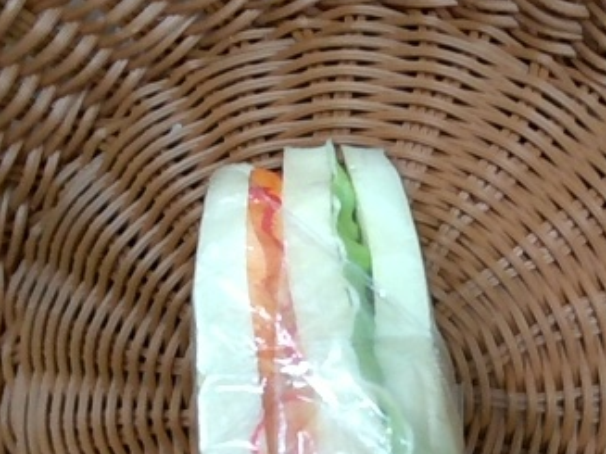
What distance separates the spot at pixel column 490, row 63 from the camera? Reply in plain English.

Relative to the camera, the spot at pixel column 490, row 63 sits at a depth of 197 millimetres.

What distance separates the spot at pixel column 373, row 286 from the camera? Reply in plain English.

Relative to the camera, the spot at pixel column 373, row 286 sits at a depth of 142 millimetres.

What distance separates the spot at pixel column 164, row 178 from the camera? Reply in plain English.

Relative to the camera, the spot at pixel column 164, row 178 sits at a depth of 216 millimetres.

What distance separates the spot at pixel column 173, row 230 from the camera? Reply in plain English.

Relative to the camera, the spot at pixel column 173, row 230 sits at a depth of 215 millimetres.

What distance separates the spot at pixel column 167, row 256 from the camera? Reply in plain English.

Relative to the camera, the spot at pixel column 167, row 256 sits at a depth of 215 millimetres.

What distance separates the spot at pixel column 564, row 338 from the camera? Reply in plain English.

Relative to the camera, the spot at pixel column 564, row 338 sits at a depth of 185 millimetres.

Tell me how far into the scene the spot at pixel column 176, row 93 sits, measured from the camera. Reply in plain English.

The z-distance from the camera to the spot at pixel column 176, row 93 is 218 millimetres.

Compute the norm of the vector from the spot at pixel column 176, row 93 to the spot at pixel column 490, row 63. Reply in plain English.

As the crow flies, the spot at pixel column 176, row 93 to the spot at pixel column 490, row 63 is 90 millimetres.

